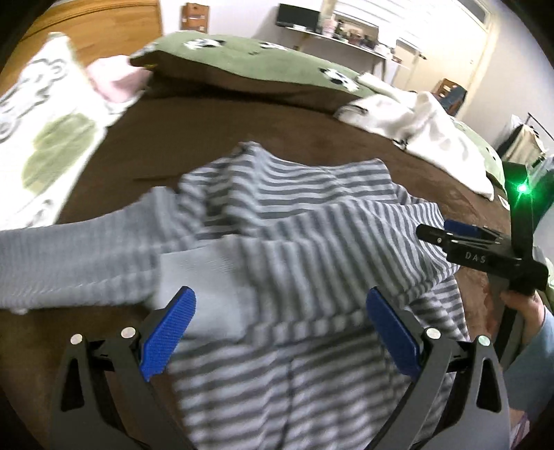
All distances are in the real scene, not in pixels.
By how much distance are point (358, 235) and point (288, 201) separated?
8.9 centimetres

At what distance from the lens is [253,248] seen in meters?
0.21

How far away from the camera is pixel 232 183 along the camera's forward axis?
0.809 feet

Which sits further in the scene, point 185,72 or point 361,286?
point 185,72

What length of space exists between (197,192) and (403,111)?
61.5 centimetres

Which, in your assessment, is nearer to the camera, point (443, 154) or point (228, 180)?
point (228, 180)

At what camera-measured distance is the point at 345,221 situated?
0.765ft

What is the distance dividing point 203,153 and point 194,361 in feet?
1.07

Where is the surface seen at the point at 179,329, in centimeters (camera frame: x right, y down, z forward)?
(-4.8, 4.9, 8.8)

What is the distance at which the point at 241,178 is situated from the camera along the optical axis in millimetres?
254

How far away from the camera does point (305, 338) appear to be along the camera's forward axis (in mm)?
186

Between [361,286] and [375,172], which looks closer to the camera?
[361,286]

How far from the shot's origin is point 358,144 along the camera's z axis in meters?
0.47

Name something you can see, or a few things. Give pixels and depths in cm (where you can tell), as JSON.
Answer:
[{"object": "plain grey cuffed sleeve", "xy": [69, 256]}, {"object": "white cloth", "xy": [426, 132], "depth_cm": 47.2}, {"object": "brown bedspread", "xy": [194, 132], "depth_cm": 38.6}, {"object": "grey-and-white striped garment", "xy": [287, 222], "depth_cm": 23.2}]

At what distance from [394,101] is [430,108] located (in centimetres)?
11.7

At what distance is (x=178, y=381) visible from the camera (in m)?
0.14

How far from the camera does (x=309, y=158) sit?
1.288ft

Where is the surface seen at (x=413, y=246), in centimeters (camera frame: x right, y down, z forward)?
(16.9, 2.1, 22.6)
